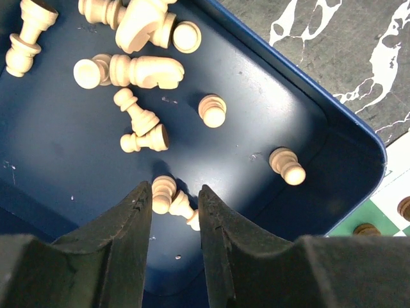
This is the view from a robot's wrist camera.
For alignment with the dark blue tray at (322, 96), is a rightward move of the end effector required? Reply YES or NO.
YES

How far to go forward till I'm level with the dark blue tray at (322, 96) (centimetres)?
0.7 cm.

